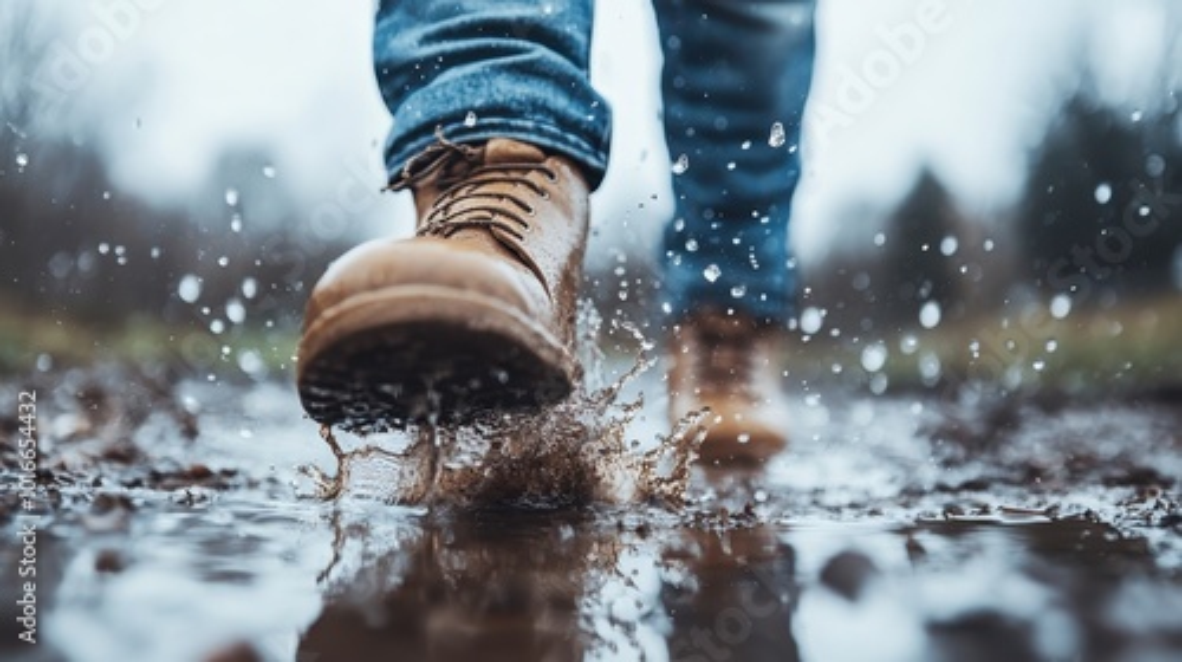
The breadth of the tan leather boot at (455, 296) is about 11.1 cm.
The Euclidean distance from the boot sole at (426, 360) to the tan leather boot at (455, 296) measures 2.9 cm.
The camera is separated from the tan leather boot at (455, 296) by 71.0 cm.
